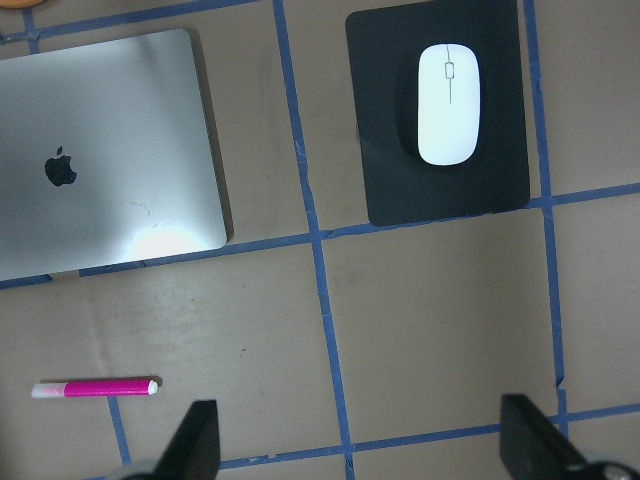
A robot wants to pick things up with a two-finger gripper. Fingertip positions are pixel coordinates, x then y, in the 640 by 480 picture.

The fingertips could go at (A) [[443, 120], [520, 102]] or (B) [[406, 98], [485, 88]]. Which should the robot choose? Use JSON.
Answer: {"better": "B", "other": "finger_hits_object"}

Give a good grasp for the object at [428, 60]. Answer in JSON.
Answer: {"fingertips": [[405, 107], [485, 105]]}

